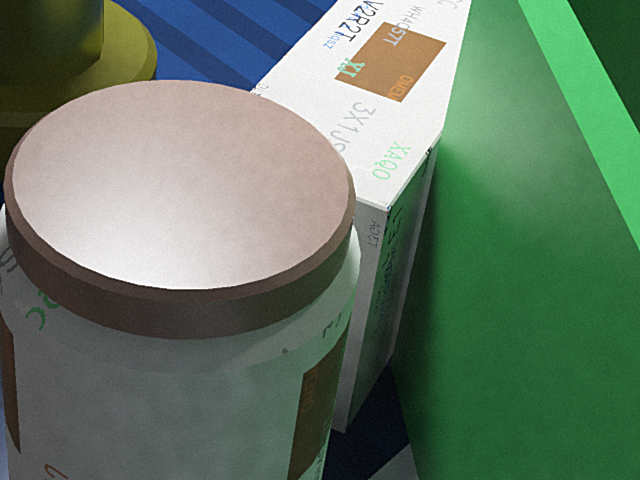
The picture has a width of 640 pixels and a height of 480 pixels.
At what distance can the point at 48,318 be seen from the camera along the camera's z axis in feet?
0.90

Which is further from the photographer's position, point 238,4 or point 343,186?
point 238,4

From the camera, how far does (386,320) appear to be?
1.377ft

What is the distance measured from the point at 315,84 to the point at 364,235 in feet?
0.20

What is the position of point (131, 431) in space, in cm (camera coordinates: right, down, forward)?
(-4.3, 4.3, 28.3)

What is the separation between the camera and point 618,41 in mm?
354

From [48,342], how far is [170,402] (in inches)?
1.18

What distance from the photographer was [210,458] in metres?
0.29

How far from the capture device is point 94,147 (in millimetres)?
294

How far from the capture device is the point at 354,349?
0.40 m

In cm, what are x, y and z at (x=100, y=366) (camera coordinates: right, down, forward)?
(-4.8, 2.7, 27.2)

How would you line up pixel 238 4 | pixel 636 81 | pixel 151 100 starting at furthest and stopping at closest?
pixel 238 4 → pixel 636 81 → pixel 151 100

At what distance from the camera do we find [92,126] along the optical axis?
11.82 inches

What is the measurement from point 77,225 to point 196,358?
0.127 ft

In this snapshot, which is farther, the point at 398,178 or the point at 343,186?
the point at 398,178

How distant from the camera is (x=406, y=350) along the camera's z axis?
0.43 m

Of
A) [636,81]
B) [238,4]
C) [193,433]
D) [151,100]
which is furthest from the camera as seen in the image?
[238,4]

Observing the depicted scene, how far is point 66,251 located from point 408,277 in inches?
7.21

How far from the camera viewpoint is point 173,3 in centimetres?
62.0

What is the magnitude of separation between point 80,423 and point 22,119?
0.22 metres

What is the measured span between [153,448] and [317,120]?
0.14m

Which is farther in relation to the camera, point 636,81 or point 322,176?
point 636,81

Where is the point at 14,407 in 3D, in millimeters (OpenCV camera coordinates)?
(-75, 41, 307)
